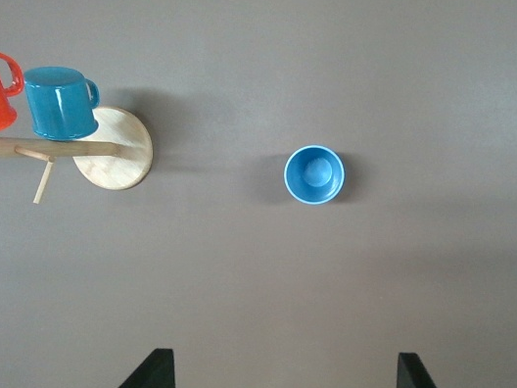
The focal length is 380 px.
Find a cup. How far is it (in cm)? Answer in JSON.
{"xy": [63, 98], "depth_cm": 44.8}
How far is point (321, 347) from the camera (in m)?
0.666
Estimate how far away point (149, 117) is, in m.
0.599
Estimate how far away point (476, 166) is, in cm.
59.0
